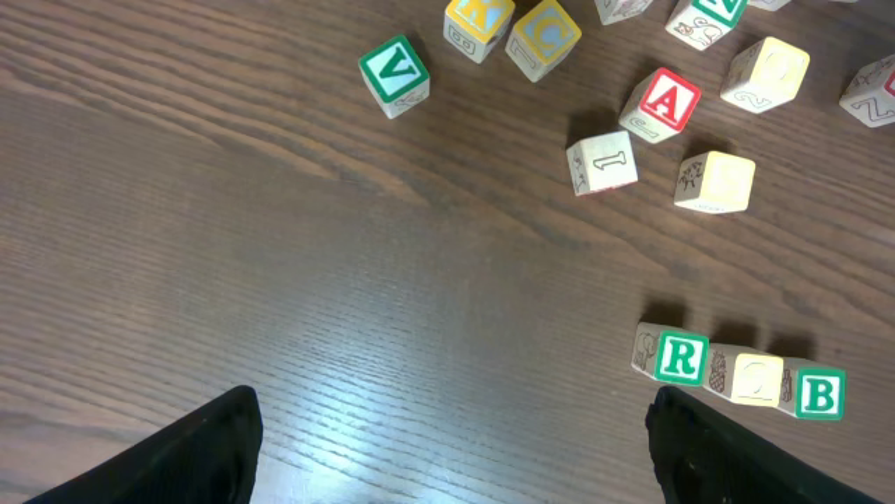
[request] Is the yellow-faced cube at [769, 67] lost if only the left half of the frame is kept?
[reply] yes
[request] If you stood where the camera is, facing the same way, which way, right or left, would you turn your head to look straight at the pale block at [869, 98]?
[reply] right
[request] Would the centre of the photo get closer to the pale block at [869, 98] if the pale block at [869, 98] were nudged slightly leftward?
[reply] yes
